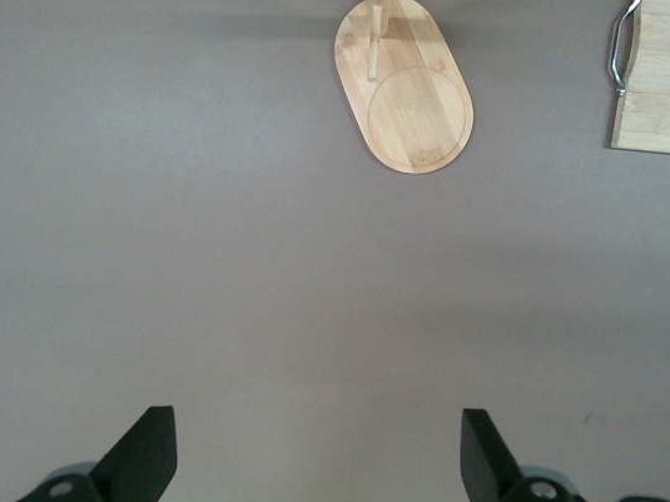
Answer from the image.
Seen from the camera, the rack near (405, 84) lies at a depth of 58.8 centimetres.
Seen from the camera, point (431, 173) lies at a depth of 61.2 centimetres.
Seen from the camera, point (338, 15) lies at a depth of 59.1 centimetres.
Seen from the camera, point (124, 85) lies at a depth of 61.7 centimetres.
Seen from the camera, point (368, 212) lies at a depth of 62.3 centimetres.
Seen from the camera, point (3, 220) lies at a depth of 65.0 centimetres.
